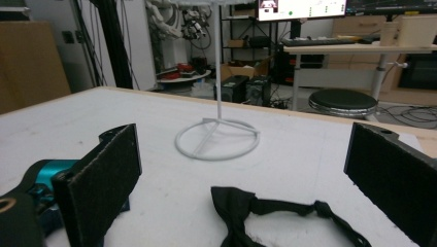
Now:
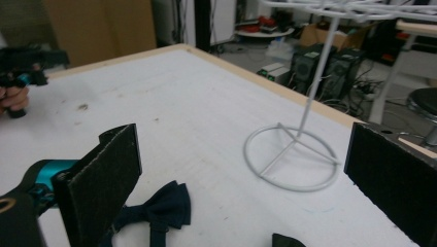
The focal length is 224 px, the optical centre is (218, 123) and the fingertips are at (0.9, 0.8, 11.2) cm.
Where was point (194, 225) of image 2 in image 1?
[134, 209]
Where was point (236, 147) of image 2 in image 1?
[168, 144]
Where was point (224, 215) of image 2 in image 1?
[164, 193]
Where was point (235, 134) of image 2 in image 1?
[165, 135]
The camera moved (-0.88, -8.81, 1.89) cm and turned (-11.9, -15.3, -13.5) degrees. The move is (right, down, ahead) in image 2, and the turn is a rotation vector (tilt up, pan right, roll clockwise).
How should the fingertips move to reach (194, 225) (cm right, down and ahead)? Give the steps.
In image 1: (134, 209)
Lens distortion: small
Without the rotation = (134, 209) rotated by (11.9, 15.3, 13.5) degrees = (189, 143)
Disparity in y = 143 − 225 = -82 px
Pixels from centre = 143 − 123 = 20 px
Depth = (focal length × move down − pixels from centre × move ahead) / disparity = (224 × (-8.81) − 20 × 1.89) / (-82) = (-1973.44 − 37.8) / (-82) = -2011.24 / (-82) = 24.5 cm
Right of the camera = (x − centre x) × depth / focal length = (194 − 218) × 24.5 / 224 = -2.6 cm
Down from the camera = (y − centre y) × depth / focal length = (225 − 123) × 24.5 / 224 = 11.2 cm
From the fingertips = (right, down, depth) − fingertips = (-2.6, 11.2, 24.5) − (0.9, 0.8, 11.2) = (-3.5, 10.4, 13.3) cm
Would the fingertips close on that exact spot? no
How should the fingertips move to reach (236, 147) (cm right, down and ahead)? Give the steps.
In image 1: (168, 144)
Lens distortion: small
Without the rotation = (168, 144) rotated by (11.9, 15.3, 13.5) degrees = (230, 92)
Disparity in y = 92 − 147 = -55 px
Pixels from centre = 92 − 123 = -31 px
Depth = (focal length × move down − pixels from centre × move ahead) / disparity = (224 × (-8.81) − (-31) × 1.89) / (-55) = (-1973.44 − (-58.59)) / (-55) = -1914.85 / (-55) = 34.8 cm
Right of the camera = (x − centre x) × depth / focal length = (236 − 218) × 34.8 / 224 = 2.8 cm
Down from the camera = (y − centre y) × depth / focal length = (147 − 123) × 34.8 / 224 = 3.7 cm
From the fingertips = (right, down, depth) − fingertips = (2.8, 3.7, 34.8) − (0.9, 0.8, 11.2) = (1.9, 2.9, 23.6) cm
Would the fingertips close on that exact spot? no
